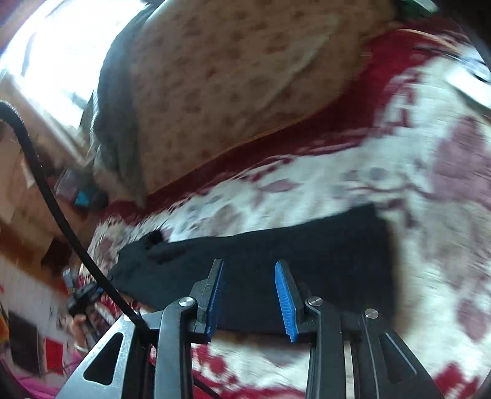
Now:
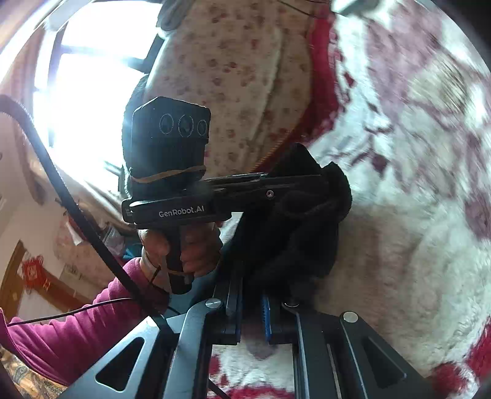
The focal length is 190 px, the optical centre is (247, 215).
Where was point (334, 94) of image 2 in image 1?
[373, 112]
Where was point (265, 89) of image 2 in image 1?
[293, 67]
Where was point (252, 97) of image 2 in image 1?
[272, 68]
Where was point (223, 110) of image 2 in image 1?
[231, 69]
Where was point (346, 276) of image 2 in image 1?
hidden
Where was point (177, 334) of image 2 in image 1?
on the gripper
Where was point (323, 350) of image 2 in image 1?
on the gripper
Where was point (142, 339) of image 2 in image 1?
on the gripper
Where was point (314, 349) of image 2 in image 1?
on the gripper
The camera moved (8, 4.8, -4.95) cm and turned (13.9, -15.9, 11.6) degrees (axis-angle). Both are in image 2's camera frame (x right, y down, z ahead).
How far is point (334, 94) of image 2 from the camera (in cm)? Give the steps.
Same point in image 1: (373, 112)
Lens distortion: too large to triangulate
Depth ≈ 24.6 cm
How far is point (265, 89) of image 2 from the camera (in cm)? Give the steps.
Same point in image 1: (293, 67)
Lens distortion: too large to triangulate
Depth ≈ 38.2 cm
